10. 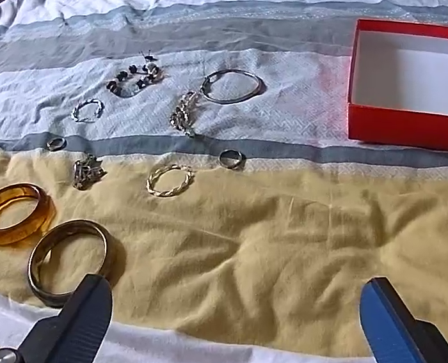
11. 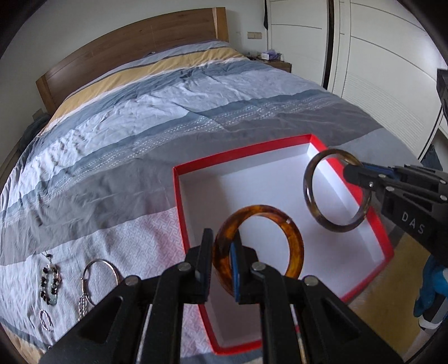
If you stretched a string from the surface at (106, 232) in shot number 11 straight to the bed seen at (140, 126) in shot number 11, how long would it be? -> 305 millimeters
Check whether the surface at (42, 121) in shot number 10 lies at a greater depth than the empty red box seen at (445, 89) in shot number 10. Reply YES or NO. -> YES
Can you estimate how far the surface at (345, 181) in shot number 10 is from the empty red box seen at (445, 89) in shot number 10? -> 196 millimeters
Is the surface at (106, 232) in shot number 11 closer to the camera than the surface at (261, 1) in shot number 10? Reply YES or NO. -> YES
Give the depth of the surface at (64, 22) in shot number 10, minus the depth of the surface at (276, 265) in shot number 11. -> 623 millimeters
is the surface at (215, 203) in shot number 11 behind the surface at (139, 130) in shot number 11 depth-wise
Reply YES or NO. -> NO
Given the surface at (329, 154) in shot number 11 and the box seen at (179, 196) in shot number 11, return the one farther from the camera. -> the box seen at (179, 196) in shot number 11
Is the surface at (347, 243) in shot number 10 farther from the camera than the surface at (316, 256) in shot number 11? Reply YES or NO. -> YES
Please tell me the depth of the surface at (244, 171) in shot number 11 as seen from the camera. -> 239 millimeters
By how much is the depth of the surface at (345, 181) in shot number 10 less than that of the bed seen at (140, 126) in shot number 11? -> 83 millimeters
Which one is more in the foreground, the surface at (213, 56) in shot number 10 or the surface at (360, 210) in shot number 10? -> the surface at (360, 210) in shot number 10
